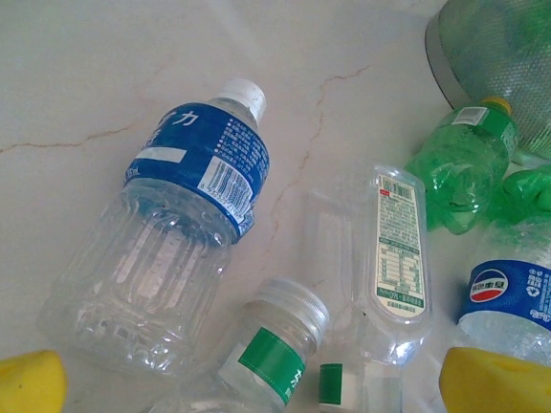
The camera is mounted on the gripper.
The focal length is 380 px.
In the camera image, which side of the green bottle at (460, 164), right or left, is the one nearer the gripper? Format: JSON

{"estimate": "left"}

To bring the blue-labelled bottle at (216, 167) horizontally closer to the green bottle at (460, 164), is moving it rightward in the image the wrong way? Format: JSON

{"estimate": "no"}

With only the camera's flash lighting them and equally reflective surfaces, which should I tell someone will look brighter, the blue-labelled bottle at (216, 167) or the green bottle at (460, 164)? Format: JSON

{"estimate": "the blue-labelled bottle"}

